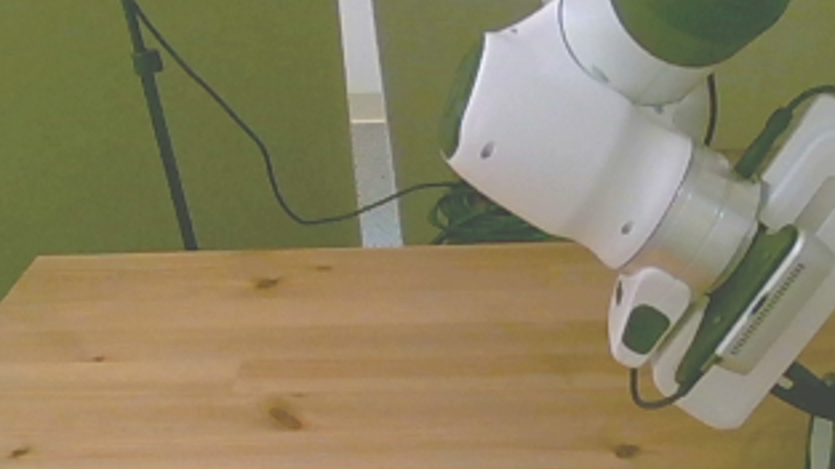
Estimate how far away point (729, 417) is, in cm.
64.4
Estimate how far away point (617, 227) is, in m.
0.571
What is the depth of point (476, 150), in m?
0.559
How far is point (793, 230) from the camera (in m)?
0.591
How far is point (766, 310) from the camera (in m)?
0.611
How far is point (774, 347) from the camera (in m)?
0.621
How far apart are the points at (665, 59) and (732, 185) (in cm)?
8.0
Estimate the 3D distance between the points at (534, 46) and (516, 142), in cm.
6.7
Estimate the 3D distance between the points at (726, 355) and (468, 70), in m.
0.227
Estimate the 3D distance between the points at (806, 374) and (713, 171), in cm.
14.8
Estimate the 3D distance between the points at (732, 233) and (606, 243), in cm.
6.8
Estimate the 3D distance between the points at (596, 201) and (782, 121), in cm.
11.3
